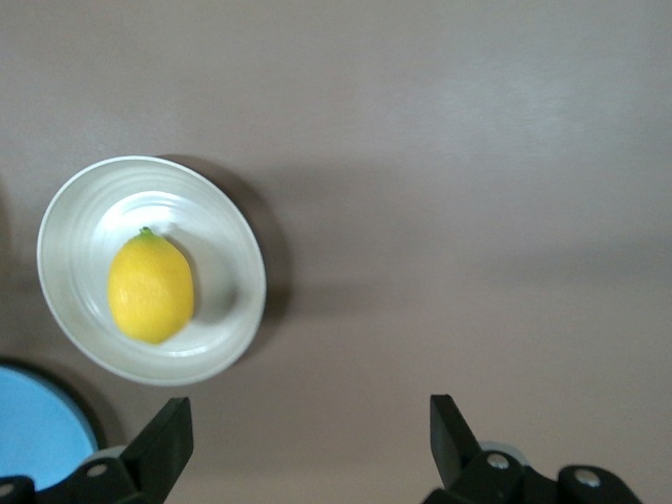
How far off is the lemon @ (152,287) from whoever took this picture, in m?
~0.307 metres
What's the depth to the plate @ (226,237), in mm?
~349 millimetres
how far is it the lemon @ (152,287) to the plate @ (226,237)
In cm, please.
~7.2 centimetres
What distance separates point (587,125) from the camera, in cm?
~31.0 centimetres
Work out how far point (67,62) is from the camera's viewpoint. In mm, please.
~340 millimetres
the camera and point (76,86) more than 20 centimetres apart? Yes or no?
yes
